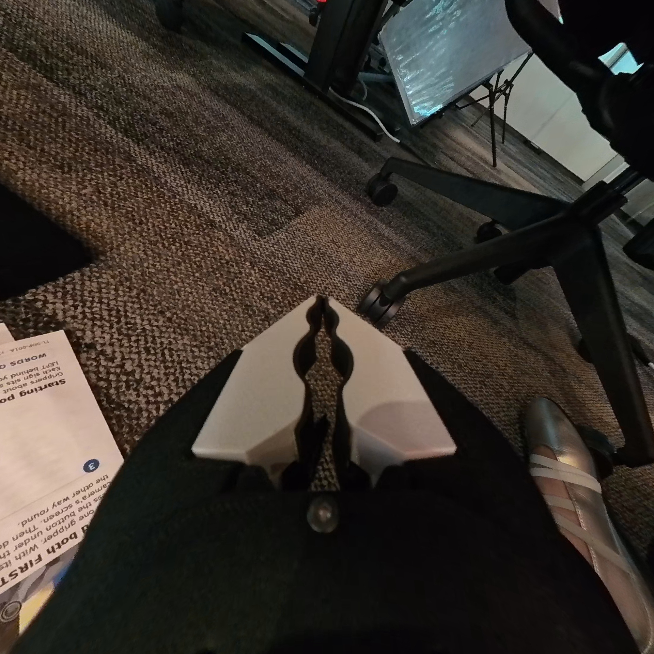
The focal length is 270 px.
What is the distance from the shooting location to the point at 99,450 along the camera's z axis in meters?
0.20

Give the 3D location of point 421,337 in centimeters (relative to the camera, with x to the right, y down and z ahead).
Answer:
(15.2, 1.6, 44.0)

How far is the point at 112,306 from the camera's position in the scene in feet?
0.86

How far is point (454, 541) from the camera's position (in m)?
0.05

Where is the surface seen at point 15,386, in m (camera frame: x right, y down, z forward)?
(-0.227, 0.043, 0.200)

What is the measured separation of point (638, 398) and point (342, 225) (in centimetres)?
50.5

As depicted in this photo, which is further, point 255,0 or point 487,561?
point 255,0

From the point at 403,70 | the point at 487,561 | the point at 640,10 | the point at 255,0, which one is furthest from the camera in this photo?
the point at 255,0

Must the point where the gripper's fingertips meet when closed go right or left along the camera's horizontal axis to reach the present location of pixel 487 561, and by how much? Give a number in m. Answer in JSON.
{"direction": "right", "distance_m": 0.026}

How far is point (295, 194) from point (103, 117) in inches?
11.88

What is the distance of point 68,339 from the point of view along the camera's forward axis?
9.12 inches

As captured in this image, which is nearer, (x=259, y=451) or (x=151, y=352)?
(x=259, y=451)

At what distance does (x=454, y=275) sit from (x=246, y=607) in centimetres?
38.4

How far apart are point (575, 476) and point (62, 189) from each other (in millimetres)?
650

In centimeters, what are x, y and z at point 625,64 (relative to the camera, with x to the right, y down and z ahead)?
(223.3, -195.8, 205.0)

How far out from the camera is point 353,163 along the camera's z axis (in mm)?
737

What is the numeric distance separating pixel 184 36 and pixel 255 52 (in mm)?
289

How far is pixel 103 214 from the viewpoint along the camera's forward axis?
1.033 feet

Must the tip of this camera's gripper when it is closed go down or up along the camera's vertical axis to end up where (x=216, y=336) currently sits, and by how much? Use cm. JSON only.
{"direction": "down", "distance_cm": 2.5}

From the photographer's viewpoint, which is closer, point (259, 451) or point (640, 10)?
point (259, 451)

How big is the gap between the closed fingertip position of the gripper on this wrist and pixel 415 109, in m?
1.19

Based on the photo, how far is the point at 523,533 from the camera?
5.1 centimetres

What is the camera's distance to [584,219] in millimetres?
425

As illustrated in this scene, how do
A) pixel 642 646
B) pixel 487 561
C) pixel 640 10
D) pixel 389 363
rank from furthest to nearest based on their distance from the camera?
1. pixel 640 10
2. pixel 642 646
3. pixel 389 363
4. pixel 487 561

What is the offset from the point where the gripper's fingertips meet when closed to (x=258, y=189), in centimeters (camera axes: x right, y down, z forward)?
(-12.0, -22.4, 32.6)

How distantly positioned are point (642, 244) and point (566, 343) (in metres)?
0.39

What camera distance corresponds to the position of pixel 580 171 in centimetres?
412.1
